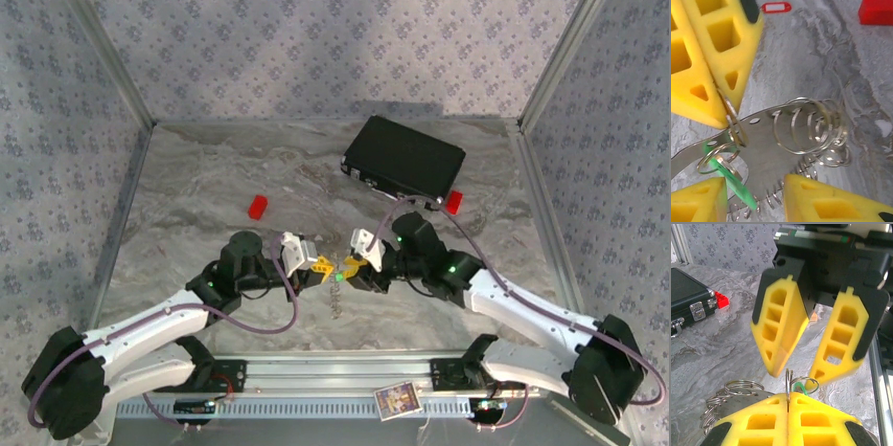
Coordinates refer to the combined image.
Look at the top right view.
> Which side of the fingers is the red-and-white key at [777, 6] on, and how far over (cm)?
4.0 centimetres to the right
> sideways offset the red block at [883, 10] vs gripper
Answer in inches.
7.3 inches to the right
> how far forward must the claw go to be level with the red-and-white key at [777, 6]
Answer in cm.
35.8 centimetres
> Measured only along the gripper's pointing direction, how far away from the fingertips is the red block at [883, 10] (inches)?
11.5 inches
